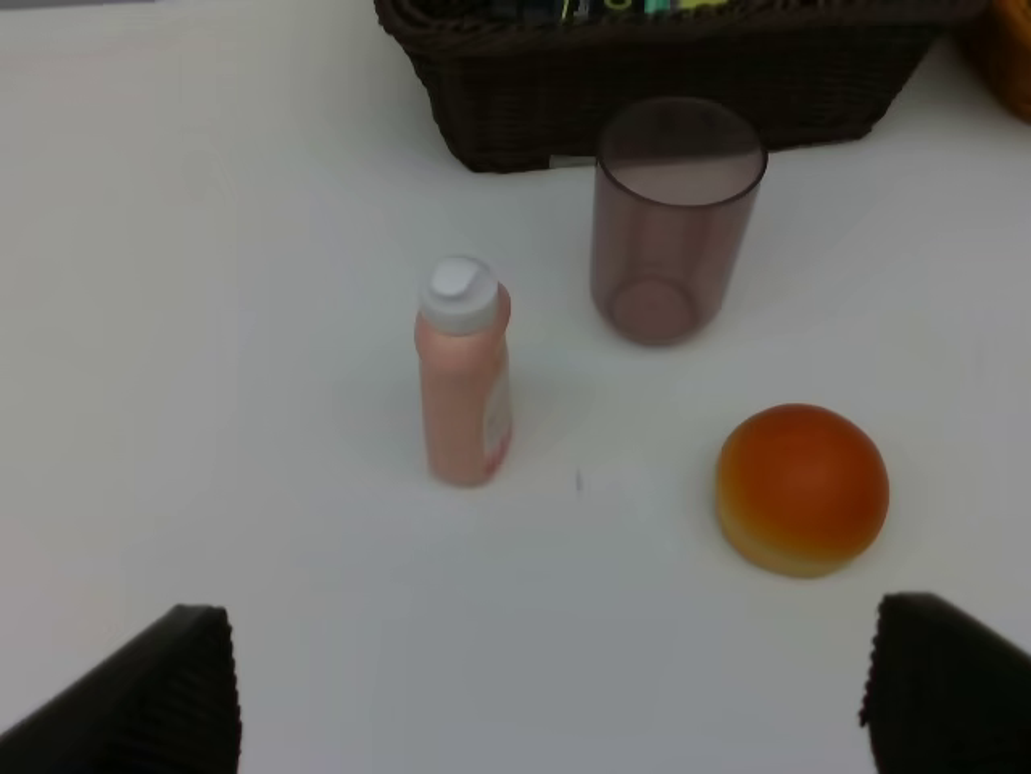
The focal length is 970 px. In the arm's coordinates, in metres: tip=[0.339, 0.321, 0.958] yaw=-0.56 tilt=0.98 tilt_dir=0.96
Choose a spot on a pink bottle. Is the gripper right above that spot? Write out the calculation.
Pink bottle: at (464, 379)
Going straight down, the gripper lands: below the image
Offset right in the image ≈ -0.010 m
Offset up in the image ≈ 0.152 m
Image right, in the arm's axes = (cos(yaw), sin(yaw)) = (cos(-0.56), sin(-0.56)) = (0.847, -0.531)
Image up, in the arm's axes = (-sin(yaw), cos(yaw)) = (0.531, 0.847)
Move = offset right * image right + offset up * image up = -0.010 * (0.847, -0.531) + 0.152 * (0.531, 0.847) = (0.072, 0.134) m
Goal = tip + move = (0.339, 0.321) + (0.072, 0.134) = (0.411, 0.455) m
Distance to move = sqrt(0.072^2 + 0.134^2) = 0.152 m
Lined up (within 0.02 m)? 0.152 >= 0.02, so no
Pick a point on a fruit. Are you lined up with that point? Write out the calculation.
Fruit: at (801, 489)
Going straight down, the gripper lands: below the image
Offset right in the image ≈ 0.118 m
Offset up in the image ≈ 0.127 m
Image right, in the arm's axes = (cos(yaw), sin(yaw)) = (cos(-0.56), sin(-0.56)) = (0.847, -0.531)
Image up, in the arm's axes = (-sin(yaw), cos(yaw)) = (0.531, 0.847)
Move = offset right * image right + offset up * image up = 0.118 * (0.847, -0.531) + 0.127 * (0.531, 0.847) = (0.167, 0.045) m
Goal = tip + move = (0.339, 0.321) + (0.167, 0.045) = (0.506, 0.366) m
Distance to move = sqrt(0.167^2 + 0.045^2) = 0.173 m
Lined up (within 0.02 m)? 0.173 >= 0.02, so no
